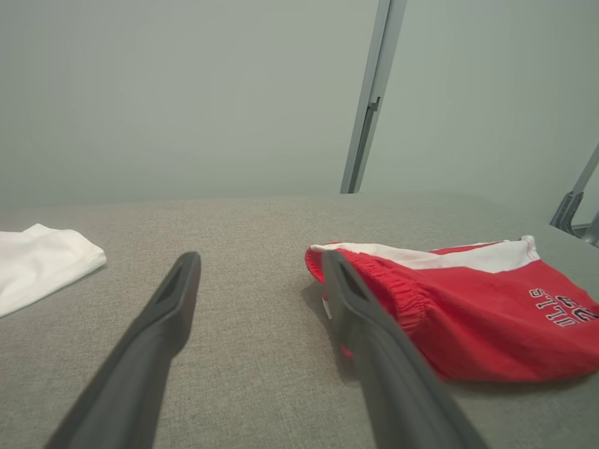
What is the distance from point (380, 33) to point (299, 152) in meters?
0.318

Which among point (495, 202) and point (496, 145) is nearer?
point (495, 202)

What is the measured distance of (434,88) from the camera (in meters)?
0.846

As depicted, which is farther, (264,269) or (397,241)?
(397,241)

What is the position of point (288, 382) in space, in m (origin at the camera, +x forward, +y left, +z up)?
(0.201, 0.008, -0.106)

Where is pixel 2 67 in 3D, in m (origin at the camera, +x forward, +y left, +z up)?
(0.492, 0.536, 0.289)

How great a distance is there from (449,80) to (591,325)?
2.490 feet

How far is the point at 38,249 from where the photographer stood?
10.14 inches

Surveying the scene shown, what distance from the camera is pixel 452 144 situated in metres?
0.956

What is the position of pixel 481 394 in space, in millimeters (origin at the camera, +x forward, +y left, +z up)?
(223, -128, -121)

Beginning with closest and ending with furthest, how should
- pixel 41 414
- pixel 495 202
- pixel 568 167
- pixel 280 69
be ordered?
pixel 41 414
pixel 495 202
pixel 280 69
pixel 568 167

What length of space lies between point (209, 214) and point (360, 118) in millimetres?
560

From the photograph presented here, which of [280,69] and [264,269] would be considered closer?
[264,269]

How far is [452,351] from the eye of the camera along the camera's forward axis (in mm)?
205

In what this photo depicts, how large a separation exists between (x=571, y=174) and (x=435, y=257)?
1270 mm

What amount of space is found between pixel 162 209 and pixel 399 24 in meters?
0.687

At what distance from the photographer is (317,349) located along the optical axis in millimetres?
226

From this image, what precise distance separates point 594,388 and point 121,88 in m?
0.785

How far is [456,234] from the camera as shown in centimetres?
43.2

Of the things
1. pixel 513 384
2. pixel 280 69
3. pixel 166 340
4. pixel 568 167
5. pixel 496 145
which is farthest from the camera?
pixel 568 167

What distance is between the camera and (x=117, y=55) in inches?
21.89

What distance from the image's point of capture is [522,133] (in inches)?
40.40

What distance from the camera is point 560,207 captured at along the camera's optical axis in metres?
1.294
